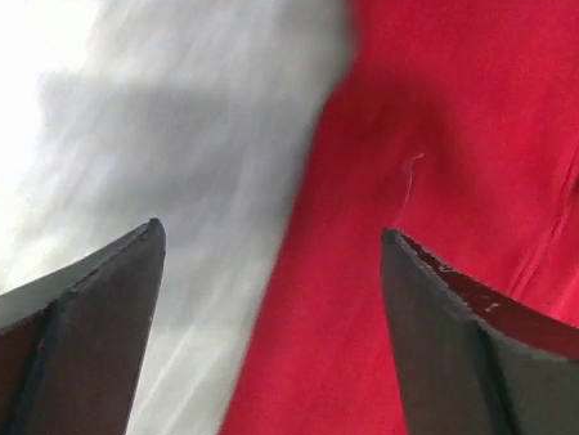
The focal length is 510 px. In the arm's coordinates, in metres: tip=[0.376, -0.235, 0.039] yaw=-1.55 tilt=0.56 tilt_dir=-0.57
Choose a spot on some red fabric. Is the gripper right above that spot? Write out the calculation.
Red fabric: pixel (514, 121)
Spot straight below the gripper: (248, 200)
Error right in the image ~ 0.097 m
Error up in the image ~ 0.021 m
Image right, in the arm's axes = (cos(yaw), sin(yaw)) = (cos(-1.55), sin(-1.55)) = (0.021, -1.000)
Image up, in the arm's axes = (-sin(yaw), cos(yaw)) = (1.000, 0.021)
Move = error right * image right + error up * image up = 0.097 * (0.021, -1.000) + 0.021 * (1.000, 0.021) = (0.023, -0.097) m
New position = tip + move = (0.376, -0.235) + (0.023, -0.097) = (0.399, -0.332) m
Length of the move = sqrt(0.023**2 + (-0.097)**2) = 0.100 m
Lined up (within 0.02 m)? 0.100 >= 0.02, so no
